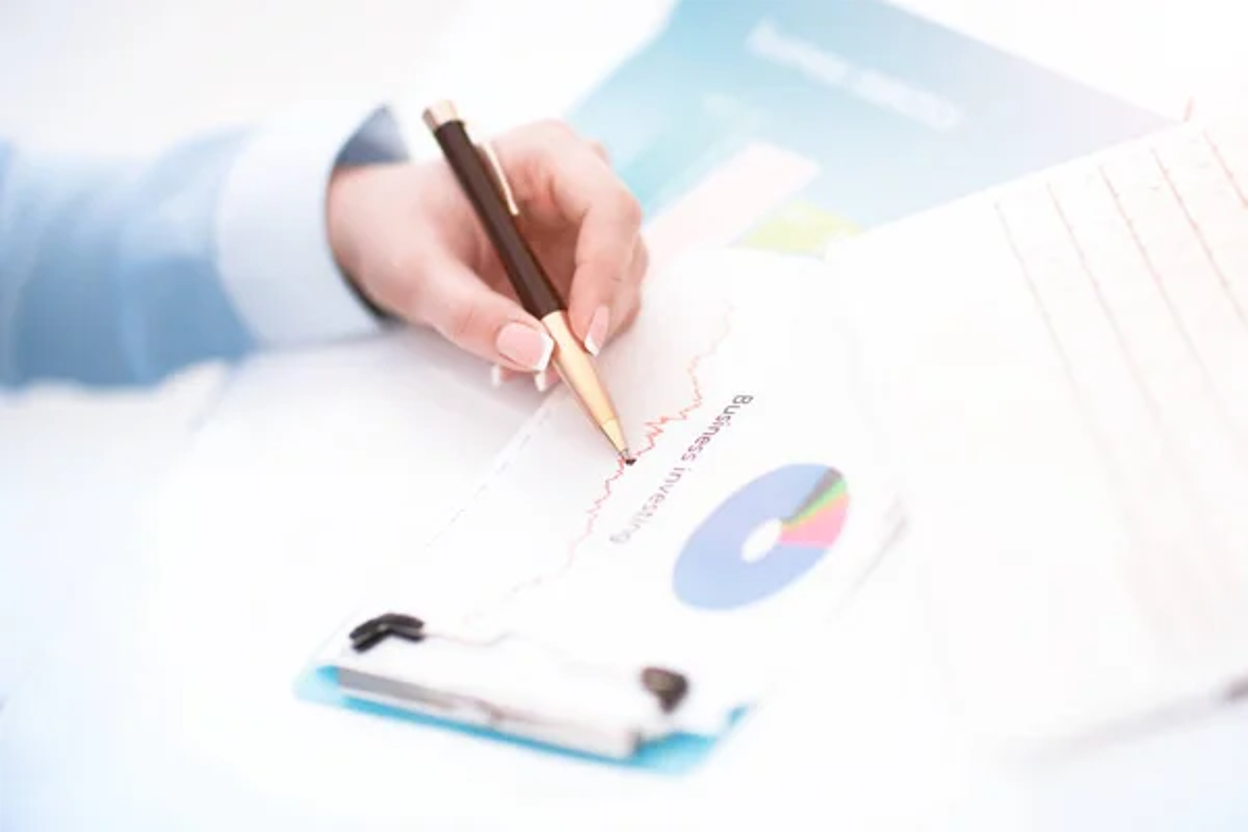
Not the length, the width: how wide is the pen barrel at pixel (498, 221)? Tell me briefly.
I'd say 0.4 inches.
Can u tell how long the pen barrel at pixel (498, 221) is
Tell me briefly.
Roughly 2.9 inches.
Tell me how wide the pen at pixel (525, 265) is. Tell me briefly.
0.4 inches wide.
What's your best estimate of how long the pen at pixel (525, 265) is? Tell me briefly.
Roughly 5.3 inches.
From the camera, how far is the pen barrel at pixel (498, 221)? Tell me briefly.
The depth is 26.8 inches.
